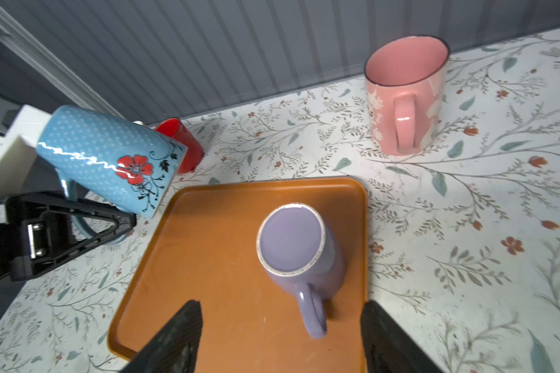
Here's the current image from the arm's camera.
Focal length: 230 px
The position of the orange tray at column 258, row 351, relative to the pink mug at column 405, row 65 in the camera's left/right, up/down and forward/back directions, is 0.19 m to the left, 0.33 m down and 0.03 m back.
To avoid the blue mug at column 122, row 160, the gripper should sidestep right.
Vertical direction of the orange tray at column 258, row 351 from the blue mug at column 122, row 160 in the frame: down
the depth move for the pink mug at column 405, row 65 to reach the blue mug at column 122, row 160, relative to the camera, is closer
